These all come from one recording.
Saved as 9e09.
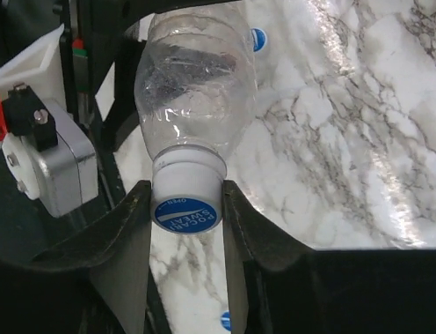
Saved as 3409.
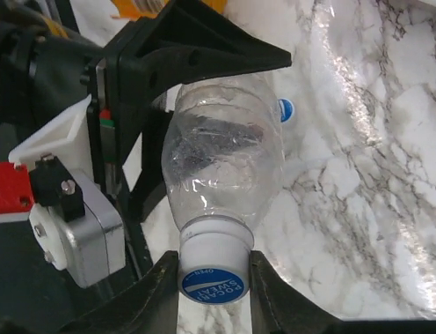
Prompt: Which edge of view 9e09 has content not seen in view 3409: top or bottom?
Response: Bottom

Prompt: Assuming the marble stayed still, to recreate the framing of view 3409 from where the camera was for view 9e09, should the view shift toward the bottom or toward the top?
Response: Toward the top

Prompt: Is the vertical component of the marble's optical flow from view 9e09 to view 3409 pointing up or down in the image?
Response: Down

